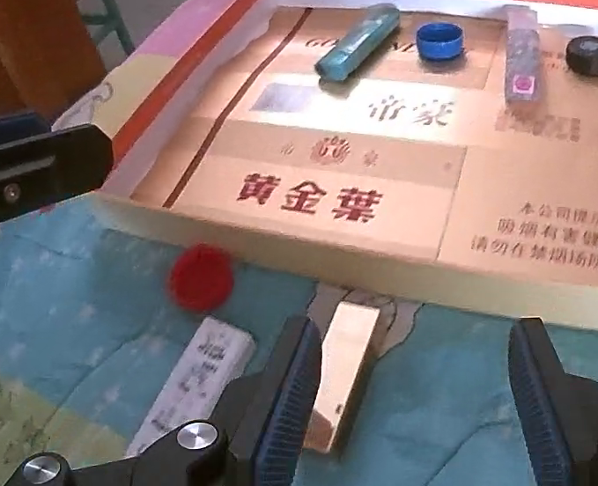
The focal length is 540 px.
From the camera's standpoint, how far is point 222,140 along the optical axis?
1.030 ft

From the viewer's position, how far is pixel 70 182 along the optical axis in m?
0.14

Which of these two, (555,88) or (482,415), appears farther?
(555,88)

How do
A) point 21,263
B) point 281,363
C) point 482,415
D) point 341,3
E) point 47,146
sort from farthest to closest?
1. point 341,3
2. point 21,263
3. point 482,415
4. point 47,146
5. point 281,363

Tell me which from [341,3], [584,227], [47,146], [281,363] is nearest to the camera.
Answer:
[281,363]

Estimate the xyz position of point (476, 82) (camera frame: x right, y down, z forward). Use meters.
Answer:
(0.101, -0.093, 0.293)

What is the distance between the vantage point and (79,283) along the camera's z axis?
277 mm

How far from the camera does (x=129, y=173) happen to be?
307mm

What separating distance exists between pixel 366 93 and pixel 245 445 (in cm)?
25.9

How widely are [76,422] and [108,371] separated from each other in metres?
0.03

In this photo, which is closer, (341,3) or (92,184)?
(92,184)

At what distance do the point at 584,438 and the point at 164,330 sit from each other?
0.20 meters

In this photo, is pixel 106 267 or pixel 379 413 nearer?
pixel 379 413

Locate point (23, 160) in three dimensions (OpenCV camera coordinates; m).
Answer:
(-0.075, -0.019, 0.131)

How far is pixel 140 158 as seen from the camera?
0.31m

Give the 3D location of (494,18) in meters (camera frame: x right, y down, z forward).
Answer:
(0.128, -0.152, 0.329)

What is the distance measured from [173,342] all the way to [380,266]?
0.10 m

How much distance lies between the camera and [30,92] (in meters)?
0.35

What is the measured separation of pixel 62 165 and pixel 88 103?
26.7 cm

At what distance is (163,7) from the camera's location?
198.6 centimetres

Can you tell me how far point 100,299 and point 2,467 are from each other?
0.10 m

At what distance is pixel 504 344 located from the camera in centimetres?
20.0

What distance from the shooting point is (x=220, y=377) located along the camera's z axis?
0.21 metres
